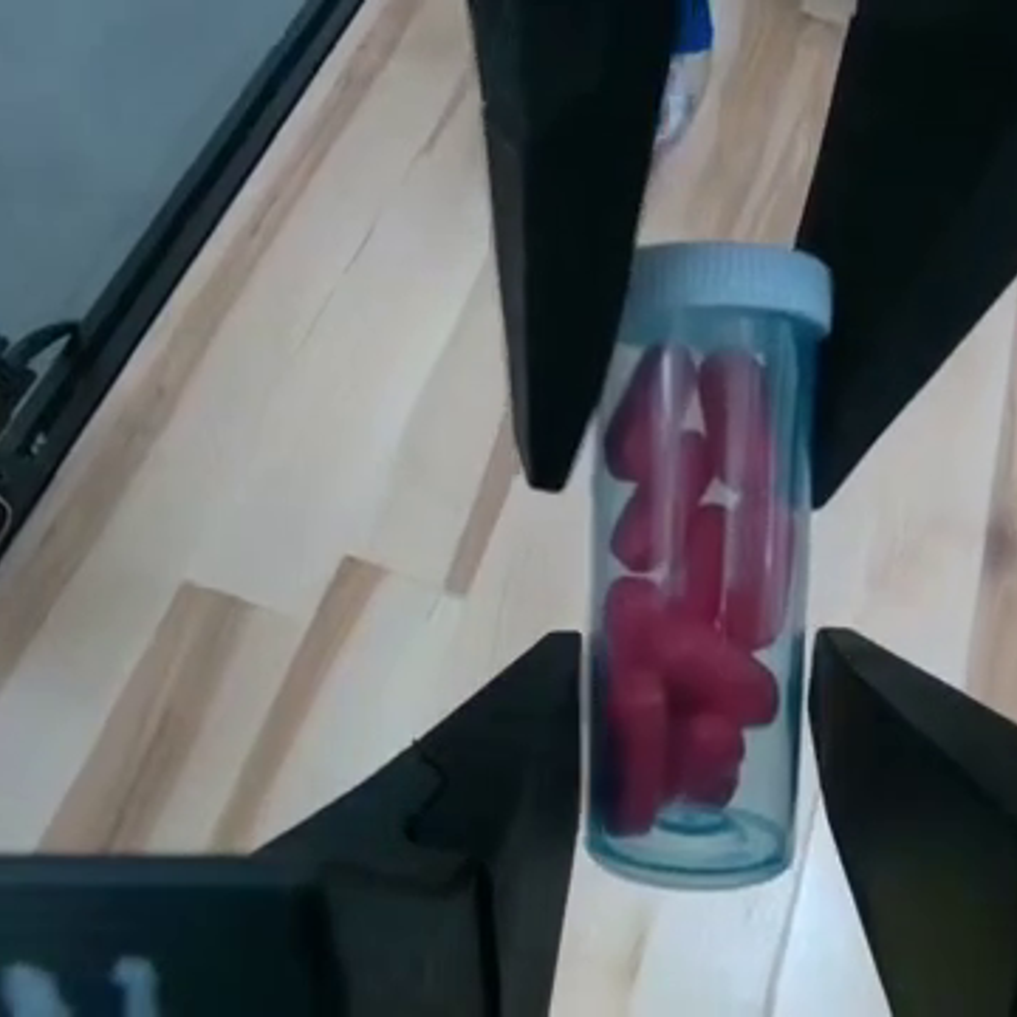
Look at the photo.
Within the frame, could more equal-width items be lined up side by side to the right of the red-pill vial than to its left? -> No
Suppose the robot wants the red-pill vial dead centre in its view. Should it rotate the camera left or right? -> Right
